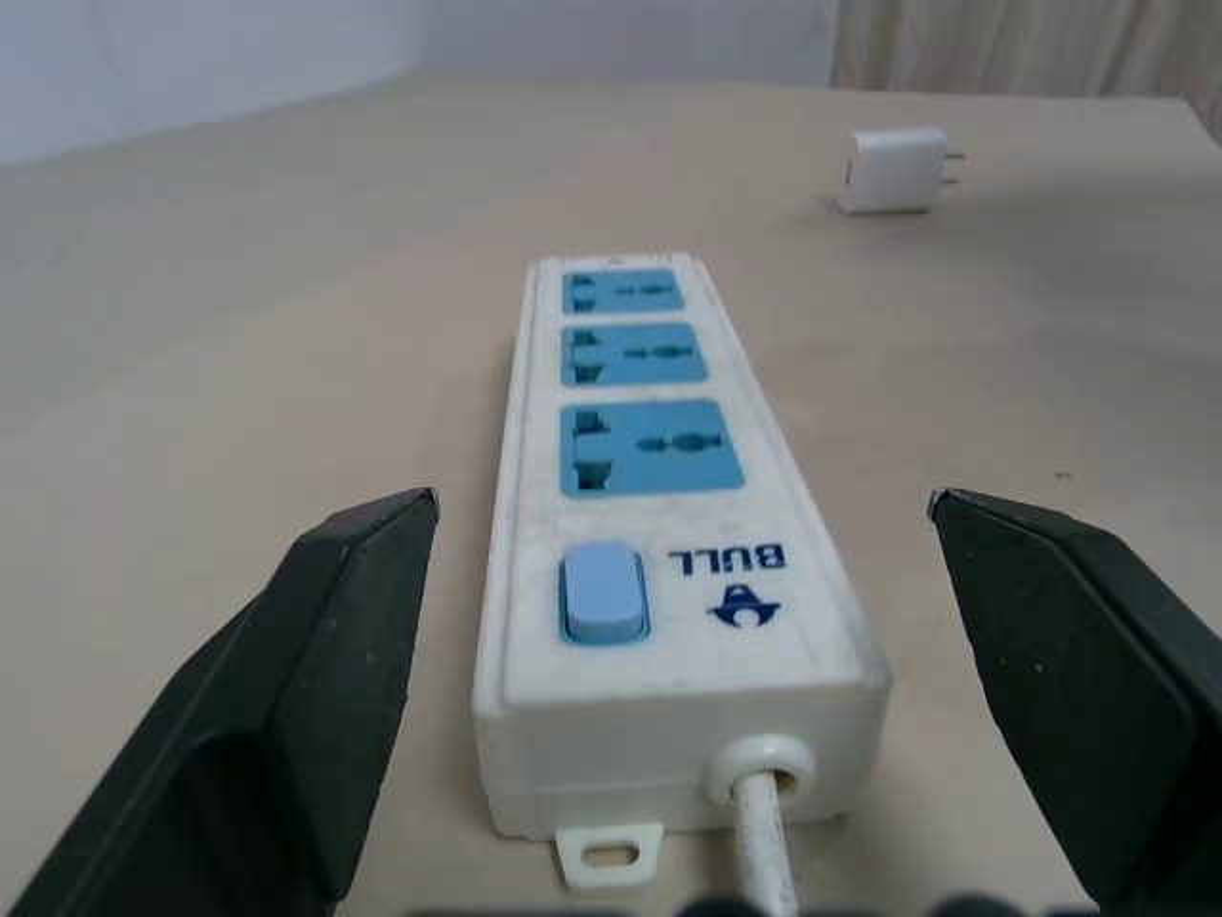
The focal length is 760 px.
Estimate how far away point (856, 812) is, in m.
0.115
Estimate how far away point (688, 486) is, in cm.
13.0
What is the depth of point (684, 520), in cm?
12.2
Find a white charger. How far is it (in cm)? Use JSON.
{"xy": [898, 167], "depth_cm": 34.6}
